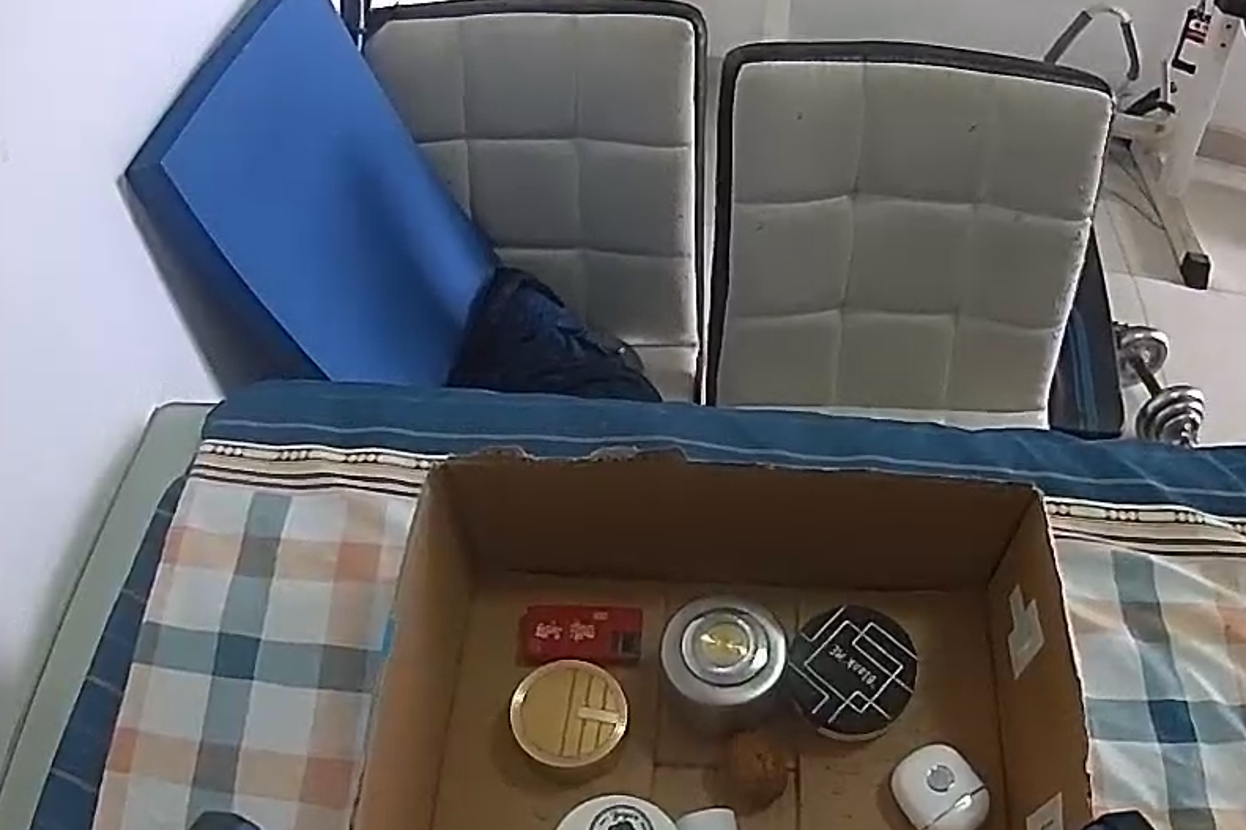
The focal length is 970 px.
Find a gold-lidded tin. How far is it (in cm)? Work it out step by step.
Pixel: (571, 714)
Edges: (509, 715), (629, 715)
Span in pixels = 629 - 509 = 120 px
Physical span ≈ 6.5 cm
Distance = focal length * physical span / span in pixels = 970 * 6.5 / 120 = 52.5 cm
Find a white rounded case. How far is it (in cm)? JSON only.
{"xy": [941, 794], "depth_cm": 49.1}
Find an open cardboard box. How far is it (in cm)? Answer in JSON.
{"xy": [1038, 679], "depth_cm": 48.7}
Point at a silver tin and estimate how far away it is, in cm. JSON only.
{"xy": [719, 662], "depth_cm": 50.7}
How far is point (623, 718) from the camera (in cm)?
51.3
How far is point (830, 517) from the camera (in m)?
0.540
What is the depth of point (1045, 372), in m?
1.041
